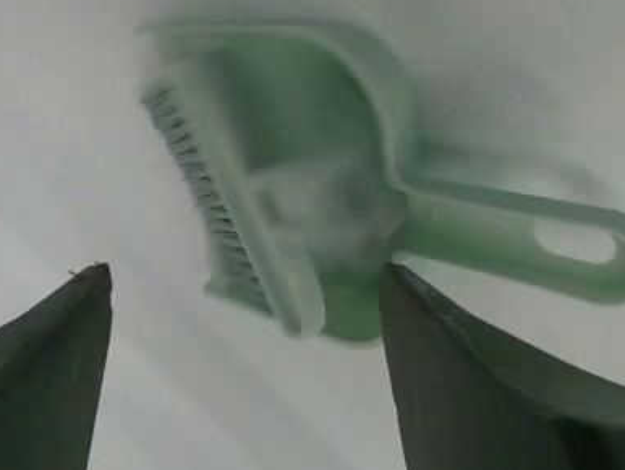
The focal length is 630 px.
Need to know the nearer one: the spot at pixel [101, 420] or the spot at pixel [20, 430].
the spot at pixel [20, 430]
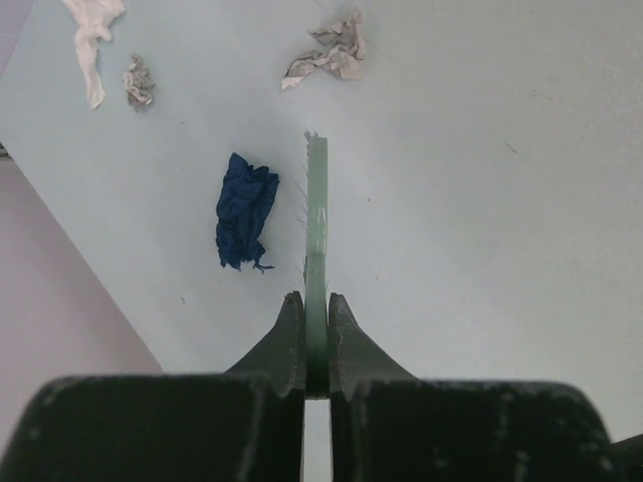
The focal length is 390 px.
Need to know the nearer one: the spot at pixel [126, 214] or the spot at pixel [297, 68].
the spot at pixel [297, 68]
